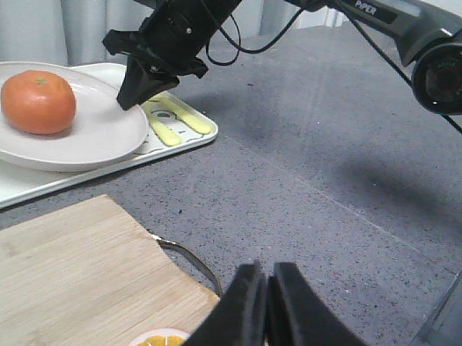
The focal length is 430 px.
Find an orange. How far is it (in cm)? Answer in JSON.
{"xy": [38, 98], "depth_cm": 45.2}
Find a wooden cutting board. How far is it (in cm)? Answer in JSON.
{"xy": [78, 280], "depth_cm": 33.5}
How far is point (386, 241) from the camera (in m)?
0.46
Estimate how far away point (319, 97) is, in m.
0.76
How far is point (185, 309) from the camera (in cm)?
32.8
